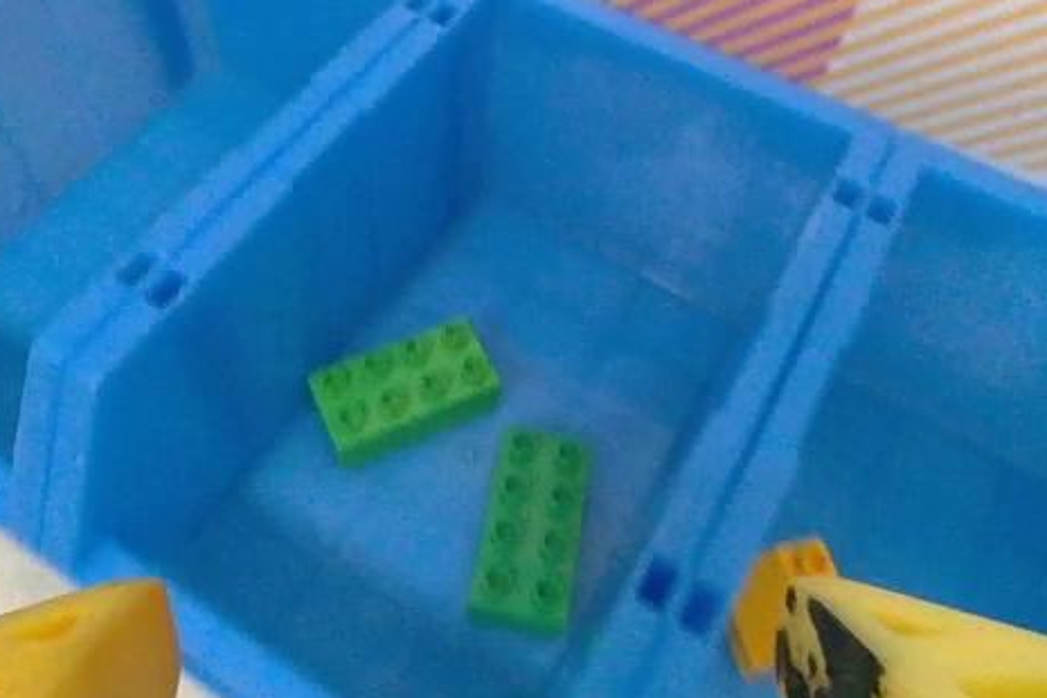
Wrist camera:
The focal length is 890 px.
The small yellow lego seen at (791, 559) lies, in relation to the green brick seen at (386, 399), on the right side of it in the image.
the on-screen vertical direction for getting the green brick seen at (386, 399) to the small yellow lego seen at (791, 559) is down
